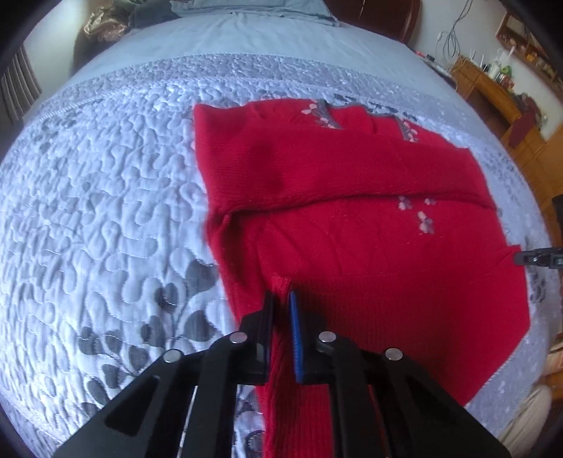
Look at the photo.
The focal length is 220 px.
- In three-dimensional space, how far apart are the quilted bedspread at [106, 197] and the red knit sweater at [352, 229], in cm? A rough figure will do. Digits only.
= 23
- distance the spot at pixel [109, 239] and the spot at pixel [451, 182]
Give it in cm. A rough figure will do. Digits only.
= 41
- How far would I have to move to get from the spot at pixel [336, 202] to the spot at pixel [411, 273] in a straight line, in cm? A rough figure will do. Digits only.
= 9
